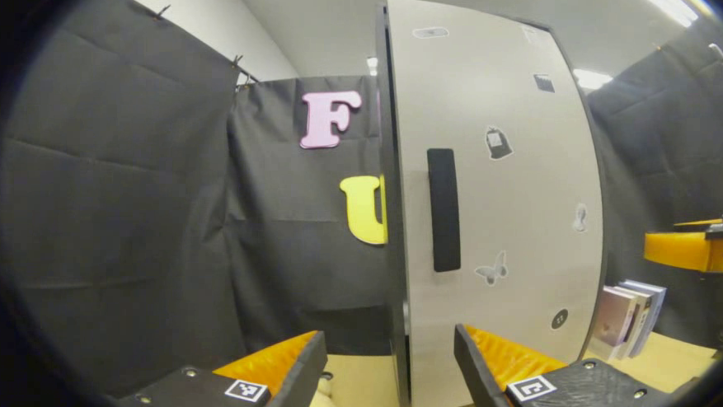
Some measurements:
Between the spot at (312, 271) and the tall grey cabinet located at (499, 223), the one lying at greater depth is the spot at (312, 271).
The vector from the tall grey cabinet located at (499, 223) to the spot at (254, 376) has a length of 13.2 inches.
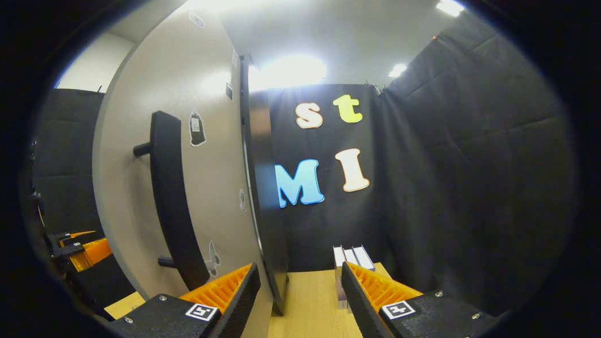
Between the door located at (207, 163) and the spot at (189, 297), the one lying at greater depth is the door located at (207, 163).
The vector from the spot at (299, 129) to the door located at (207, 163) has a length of 42.7 inches.
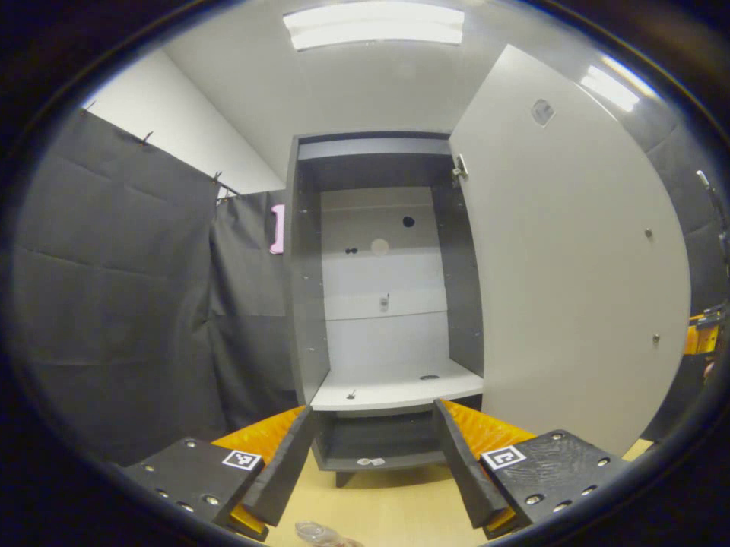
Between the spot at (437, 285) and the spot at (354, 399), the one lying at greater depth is the spot at (437, 285).
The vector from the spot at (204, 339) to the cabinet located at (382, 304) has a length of 36.4 inches.
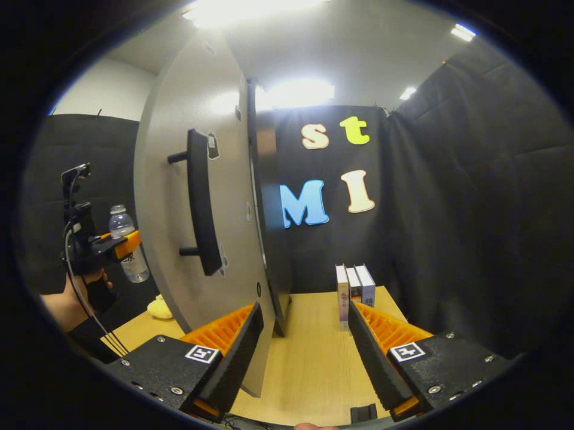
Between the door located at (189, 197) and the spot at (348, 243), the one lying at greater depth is the spot at (348, 243).
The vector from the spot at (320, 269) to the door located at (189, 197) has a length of 36.0 inches.
